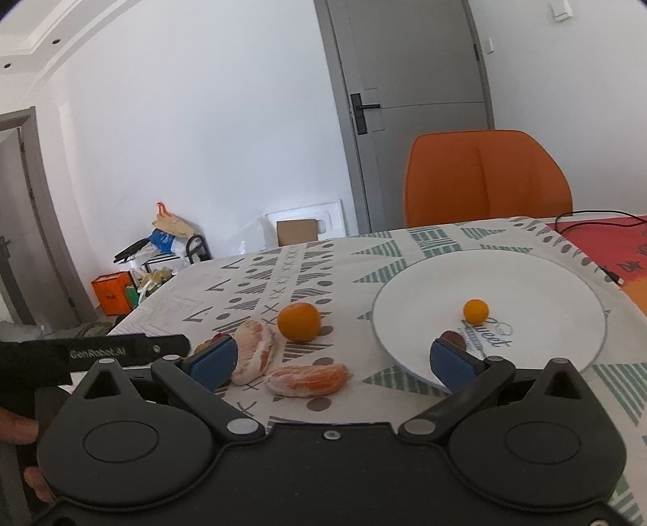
Prompt: Judging by depth only, is point (534, 336) nearer to the viewer than point (443, 94)?
Response: yes

Prompt: Report the depth value at point (276, 413).
Response: about 0.7 feet

Prompt: What is the depth value of point (328, 135)?
Response: about 5.1 feet

Prompt: What's the distance to point (400, 266) from the camera position?
Response: about 1.3 feet

Prompt: Not the pixel distance, the real one: how far is point (278, 157) from point (171, 240)?
Response: about 2.7 feet

Prompt: What is the distance between the camera and point (171, 240)?
Response: about 5.5 feet

Prompt: Is the camera more than 10 feet away from point (278, 157)?
Response: no

